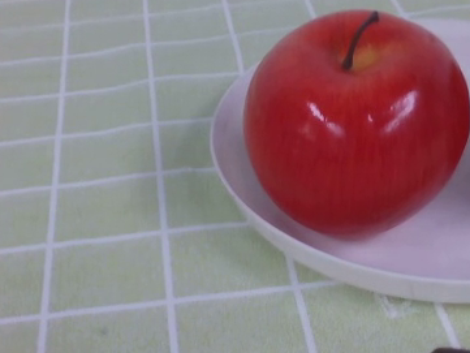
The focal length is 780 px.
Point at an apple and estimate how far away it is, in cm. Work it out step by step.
Pixel: (356, 116)
Opposite edges: (273, 201), (437, 37)
Size in pixels = √((437 − 273)² + (201 − 37)²) = 232 px
True size ≈ 8.2 cm
Distance = focal length × true size / size in pixels = 780 × 8.2 / 232 = 27.6 cm
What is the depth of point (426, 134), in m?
0.265
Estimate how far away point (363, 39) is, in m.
0.278
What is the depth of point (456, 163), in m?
0.285
